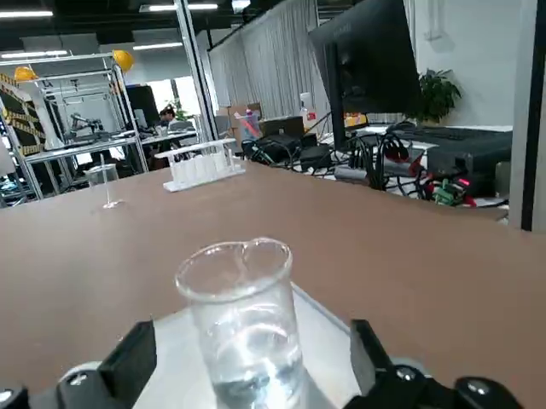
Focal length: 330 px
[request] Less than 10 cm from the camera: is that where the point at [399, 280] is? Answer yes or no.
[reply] no
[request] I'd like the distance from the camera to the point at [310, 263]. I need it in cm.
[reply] 38.0 cm
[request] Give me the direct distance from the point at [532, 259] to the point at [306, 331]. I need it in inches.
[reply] 9.8 in
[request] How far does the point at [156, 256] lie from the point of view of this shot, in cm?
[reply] 47.2 cm
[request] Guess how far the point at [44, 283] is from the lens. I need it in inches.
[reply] 17.7 in
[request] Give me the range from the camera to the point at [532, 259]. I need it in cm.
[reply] 31.4 cm
